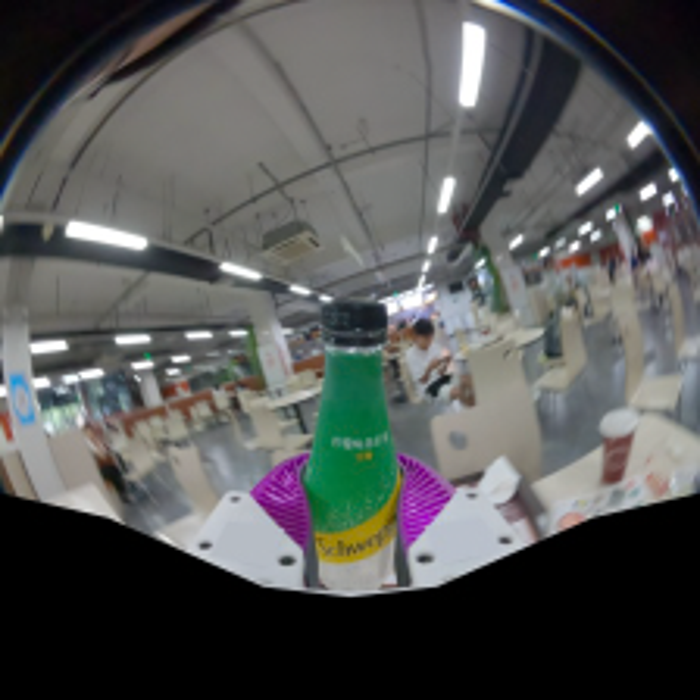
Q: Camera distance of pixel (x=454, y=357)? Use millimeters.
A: About 2266 millimeters.
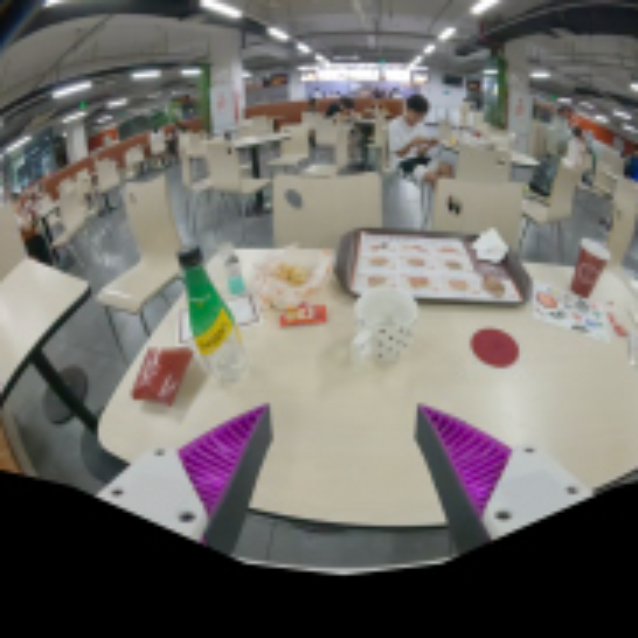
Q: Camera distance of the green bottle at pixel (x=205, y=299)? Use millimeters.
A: About 352 millimeters.
